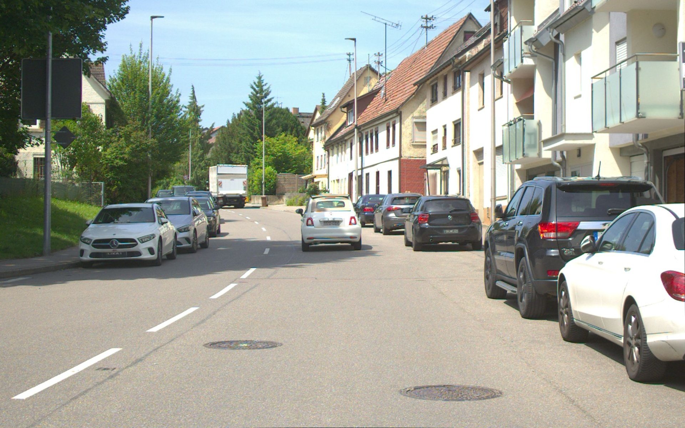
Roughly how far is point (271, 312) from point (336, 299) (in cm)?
233

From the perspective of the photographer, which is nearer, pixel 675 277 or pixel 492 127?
pixel 675 277

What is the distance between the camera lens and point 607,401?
30.3ft

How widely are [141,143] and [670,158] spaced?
33.3 meters

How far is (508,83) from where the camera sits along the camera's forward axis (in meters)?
44.4

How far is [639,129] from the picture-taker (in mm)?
25073

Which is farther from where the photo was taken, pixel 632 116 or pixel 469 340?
pixel 632 116

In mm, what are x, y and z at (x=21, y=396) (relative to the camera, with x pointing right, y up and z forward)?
(-2448, -1430, 9396)

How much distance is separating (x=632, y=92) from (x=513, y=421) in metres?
17.4

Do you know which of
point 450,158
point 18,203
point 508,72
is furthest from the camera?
point 450,158

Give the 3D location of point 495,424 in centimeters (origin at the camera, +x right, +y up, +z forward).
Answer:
(106, -147, 837)

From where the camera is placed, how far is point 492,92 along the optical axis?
48.0m

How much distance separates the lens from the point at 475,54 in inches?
2005

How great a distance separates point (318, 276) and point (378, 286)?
9.56 feet

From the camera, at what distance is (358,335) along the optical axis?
13.7m

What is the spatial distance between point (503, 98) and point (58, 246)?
17.7 m

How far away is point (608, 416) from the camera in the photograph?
28.5 feet

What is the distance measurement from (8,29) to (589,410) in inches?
861

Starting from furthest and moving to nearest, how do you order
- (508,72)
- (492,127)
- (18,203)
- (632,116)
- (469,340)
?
(492,127)
(508,72)
(18,203)
(632,116)
(469,340)

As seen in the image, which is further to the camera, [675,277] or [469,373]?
[469,373]

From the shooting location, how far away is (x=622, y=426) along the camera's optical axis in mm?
8294

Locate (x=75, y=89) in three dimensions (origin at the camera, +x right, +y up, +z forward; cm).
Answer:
(-656, 297, 3033)

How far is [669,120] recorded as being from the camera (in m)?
23.8
